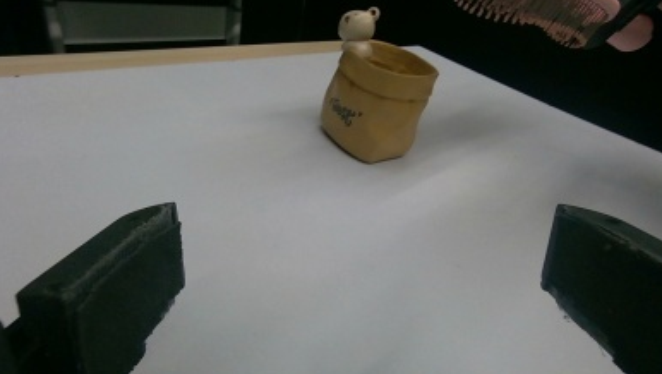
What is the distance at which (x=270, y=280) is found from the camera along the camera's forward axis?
0.633ft

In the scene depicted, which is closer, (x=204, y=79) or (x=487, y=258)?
(x=487, y=258)

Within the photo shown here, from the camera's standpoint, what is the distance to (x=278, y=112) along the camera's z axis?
346mm

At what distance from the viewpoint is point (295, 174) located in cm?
27.3

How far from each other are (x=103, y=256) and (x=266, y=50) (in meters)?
0.527

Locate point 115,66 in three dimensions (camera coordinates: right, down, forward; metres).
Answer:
(-0.229, -0.129, 0.394)

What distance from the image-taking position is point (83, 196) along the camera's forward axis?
0.686 ft

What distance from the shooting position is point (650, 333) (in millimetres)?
65

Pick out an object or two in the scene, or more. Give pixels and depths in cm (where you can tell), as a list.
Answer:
- pot (376, 103): 27.6 cm
- brush (535, 9)

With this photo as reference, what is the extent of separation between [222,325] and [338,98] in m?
0.194

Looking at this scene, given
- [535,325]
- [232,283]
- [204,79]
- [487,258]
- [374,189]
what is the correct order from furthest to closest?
[204,79]
[374,189]
[487,258]
[535,325]
[232,283]

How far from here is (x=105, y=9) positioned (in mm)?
1393

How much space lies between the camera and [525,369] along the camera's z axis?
0.185 metres

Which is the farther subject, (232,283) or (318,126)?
(318,126)

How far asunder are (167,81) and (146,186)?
158 millimetres

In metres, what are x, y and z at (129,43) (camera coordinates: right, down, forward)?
(-0.834, -0.593, 1.536)

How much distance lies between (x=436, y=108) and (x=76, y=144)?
364 mm

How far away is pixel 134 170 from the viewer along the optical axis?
23.7cm
